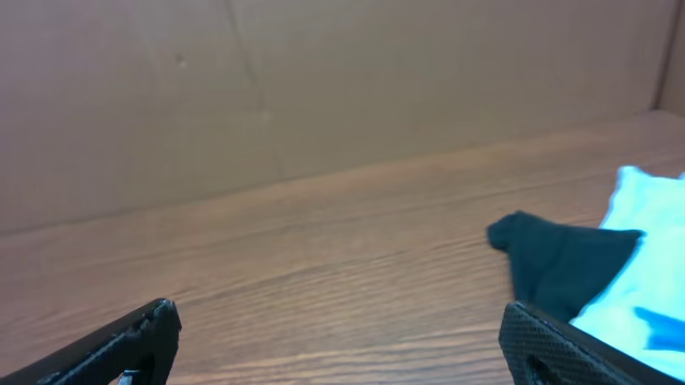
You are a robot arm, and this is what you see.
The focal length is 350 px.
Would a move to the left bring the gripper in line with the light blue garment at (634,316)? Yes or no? no
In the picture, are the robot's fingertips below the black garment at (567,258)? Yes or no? yes
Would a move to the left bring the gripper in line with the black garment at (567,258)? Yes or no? no
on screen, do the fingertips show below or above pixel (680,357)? above
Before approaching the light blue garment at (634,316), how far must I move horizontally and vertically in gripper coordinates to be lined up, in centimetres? 19.7 centimetres right / 10.1 centimetres down
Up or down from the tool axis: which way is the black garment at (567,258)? down
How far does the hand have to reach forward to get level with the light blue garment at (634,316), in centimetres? 10.5 centimetres
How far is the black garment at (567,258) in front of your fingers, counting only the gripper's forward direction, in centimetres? 18.8 centimetres
